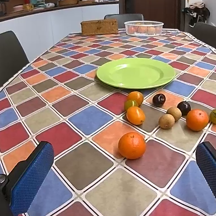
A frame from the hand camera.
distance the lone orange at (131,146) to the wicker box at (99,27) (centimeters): 103.7
